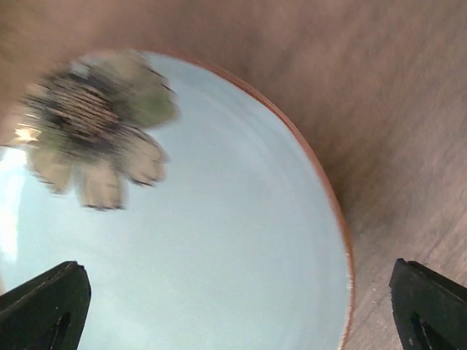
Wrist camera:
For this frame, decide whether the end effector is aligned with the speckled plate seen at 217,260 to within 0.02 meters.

No

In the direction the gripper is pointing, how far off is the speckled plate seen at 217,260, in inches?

Something like 2.1 inches.

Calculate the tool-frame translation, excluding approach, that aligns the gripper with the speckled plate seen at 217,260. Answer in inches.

The gripper should go 0.4 inches left and 1.6 inches down.

